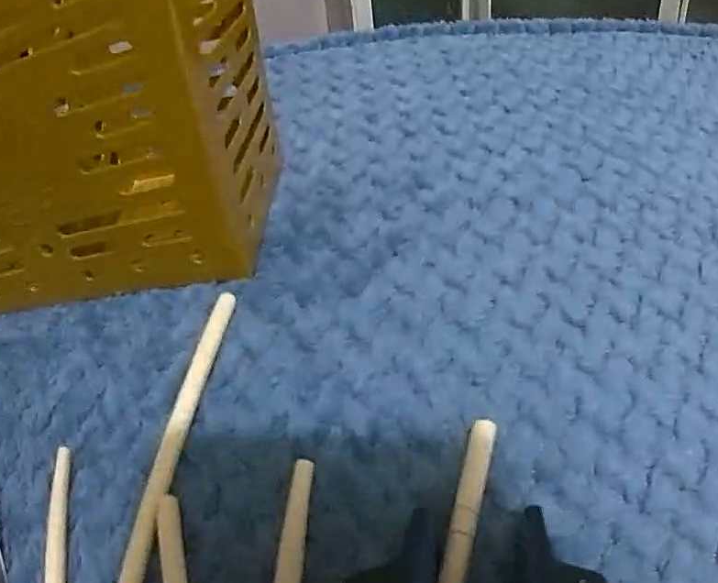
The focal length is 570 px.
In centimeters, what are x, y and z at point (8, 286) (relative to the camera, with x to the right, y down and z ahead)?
(-13.9, -0.8, 19.2)

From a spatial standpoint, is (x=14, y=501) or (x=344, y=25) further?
(x=344, y=25)

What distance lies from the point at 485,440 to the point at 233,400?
0.232 ft

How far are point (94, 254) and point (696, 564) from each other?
0.662 feet

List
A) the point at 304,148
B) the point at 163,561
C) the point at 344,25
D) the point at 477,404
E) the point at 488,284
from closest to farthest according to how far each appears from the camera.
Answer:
the point at 163,561 < the point at 477,404 < the point at 488,284 < the point at 304,148 < the point at 344,25

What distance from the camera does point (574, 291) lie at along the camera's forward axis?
0.536 ft

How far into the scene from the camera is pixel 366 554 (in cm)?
11.9

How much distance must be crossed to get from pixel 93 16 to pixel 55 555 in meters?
0.139

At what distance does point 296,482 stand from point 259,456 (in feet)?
0.051

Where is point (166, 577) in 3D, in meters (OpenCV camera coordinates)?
(-0.049, 0.065, 0.118)

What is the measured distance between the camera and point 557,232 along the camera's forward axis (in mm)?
182

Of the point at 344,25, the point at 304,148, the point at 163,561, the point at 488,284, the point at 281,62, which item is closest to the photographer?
the point at 163,561

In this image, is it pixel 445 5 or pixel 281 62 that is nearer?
pixel 281 62

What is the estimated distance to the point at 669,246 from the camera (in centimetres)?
17.2

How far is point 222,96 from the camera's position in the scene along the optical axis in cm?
16.6

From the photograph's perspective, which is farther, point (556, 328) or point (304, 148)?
point (304, 148)

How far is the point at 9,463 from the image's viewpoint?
15.2 centimetres

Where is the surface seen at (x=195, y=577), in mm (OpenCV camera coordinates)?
(-43, 66, 121)

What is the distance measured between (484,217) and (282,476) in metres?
0.110

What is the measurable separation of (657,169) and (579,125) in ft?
0.138

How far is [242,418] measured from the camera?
0.150 metres

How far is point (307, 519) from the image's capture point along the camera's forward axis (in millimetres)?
126

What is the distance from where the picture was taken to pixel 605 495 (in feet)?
0.388
